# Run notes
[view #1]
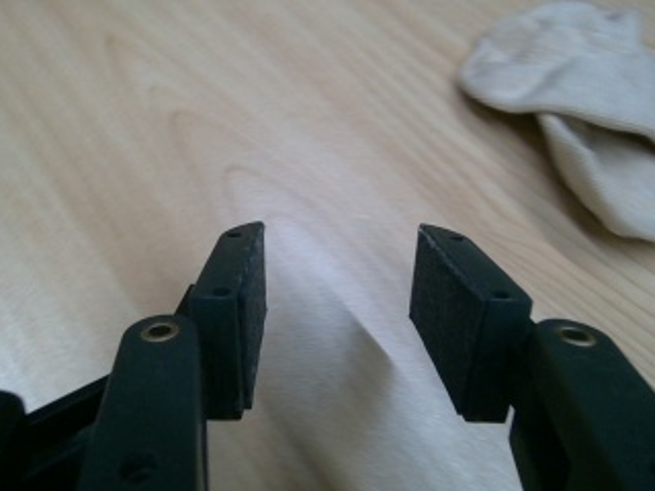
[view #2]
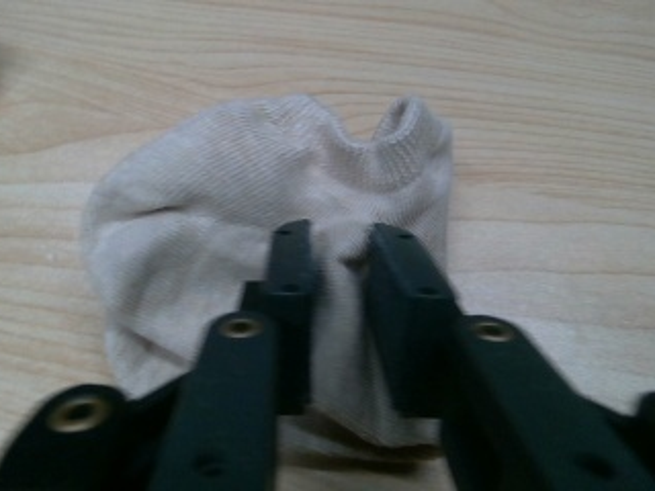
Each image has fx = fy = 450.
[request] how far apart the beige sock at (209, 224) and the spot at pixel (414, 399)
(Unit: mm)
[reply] Measured point to point, the beige sock at (209, 224) and the spot at pixel (414, 399) are 56 millimeters apart.
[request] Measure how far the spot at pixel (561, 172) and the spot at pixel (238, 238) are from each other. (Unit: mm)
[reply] From the spot at pixel (561, 172) to the spot at pixel (238, 238) it is 106 millimeters.
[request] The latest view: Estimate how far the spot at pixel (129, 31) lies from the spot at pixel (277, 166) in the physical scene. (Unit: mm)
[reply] A straight line from the spot at pixel (277, 166) to the spot at pixel (129, 31) would be 112 millimeters long.
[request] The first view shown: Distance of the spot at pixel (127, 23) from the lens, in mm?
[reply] The spot at pixel (127, 23) appears at a camera distance of 166 millimeters.
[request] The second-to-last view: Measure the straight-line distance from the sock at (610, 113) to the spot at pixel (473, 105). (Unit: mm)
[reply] Going straight from the sock at (610, 113) to the spot at pixel (473, 105) covers 46 millimeters.
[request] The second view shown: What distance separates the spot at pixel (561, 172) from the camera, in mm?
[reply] The depth of the spot at pixel (561, 172) is 144 millimeters.
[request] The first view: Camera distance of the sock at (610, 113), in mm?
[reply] Measured from the camera, the sock at (610, 113) is 155 millimeters away.
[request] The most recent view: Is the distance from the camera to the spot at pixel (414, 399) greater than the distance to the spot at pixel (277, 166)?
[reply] No.
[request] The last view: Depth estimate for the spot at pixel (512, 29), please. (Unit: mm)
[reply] The spot at pixel (512, 29) sits 179 millimeters from the camera.
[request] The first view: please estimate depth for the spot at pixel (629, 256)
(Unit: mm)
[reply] The camera sees the spot at pixel (629, 256) at a depth of 154 millimeters.
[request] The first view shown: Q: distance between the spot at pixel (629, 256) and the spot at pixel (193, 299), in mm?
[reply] Taking depth into account, the spot at pixel (629, 256) and the spot at pixel (193, 299) are 149 millimeters apart.
